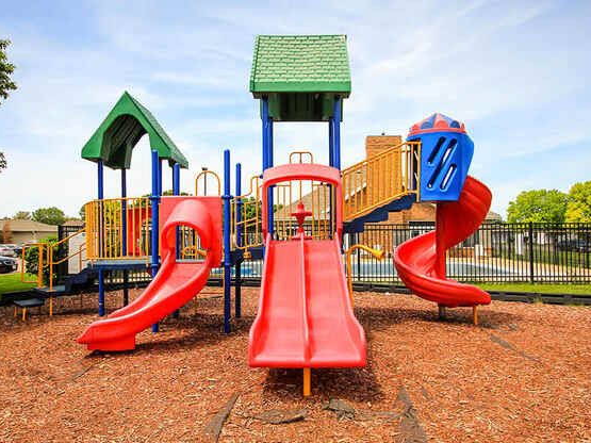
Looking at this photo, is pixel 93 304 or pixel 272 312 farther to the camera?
pixel 93 304

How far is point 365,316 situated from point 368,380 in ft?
13.5

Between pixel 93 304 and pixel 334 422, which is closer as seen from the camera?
pixel 334 422

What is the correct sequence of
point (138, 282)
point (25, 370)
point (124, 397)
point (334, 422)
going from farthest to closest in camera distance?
1. point (138, 282)
2. point (25, 370)
3. point (124, 397)
4. point (334, 422)

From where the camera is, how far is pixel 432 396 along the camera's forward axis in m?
4.67

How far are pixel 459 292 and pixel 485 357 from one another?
6.85 feet

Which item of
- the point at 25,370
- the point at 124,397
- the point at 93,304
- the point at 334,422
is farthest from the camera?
the point at 93,304

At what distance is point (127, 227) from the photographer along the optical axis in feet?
30.3

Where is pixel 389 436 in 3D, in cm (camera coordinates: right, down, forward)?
(87, 200, 375)

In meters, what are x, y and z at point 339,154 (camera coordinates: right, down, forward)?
(0.89, -1.37, 8.22)

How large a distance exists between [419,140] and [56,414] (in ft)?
23.8

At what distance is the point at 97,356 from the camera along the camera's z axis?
649cm

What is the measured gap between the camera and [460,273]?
18898 millimetres

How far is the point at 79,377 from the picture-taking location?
5539 mm

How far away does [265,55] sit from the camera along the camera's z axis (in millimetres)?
8401

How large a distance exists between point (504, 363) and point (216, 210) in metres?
5.51

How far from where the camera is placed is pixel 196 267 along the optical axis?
7656 mm

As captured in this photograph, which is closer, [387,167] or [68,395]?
[68,395]

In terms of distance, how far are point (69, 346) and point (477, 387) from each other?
659 centimetres

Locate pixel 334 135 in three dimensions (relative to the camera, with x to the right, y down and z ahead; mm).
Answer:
(809, -1765, 8240)

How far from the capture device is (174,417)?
4207mm

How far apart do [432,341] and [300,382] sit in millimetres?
3050

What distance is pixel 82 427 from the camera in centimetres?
406
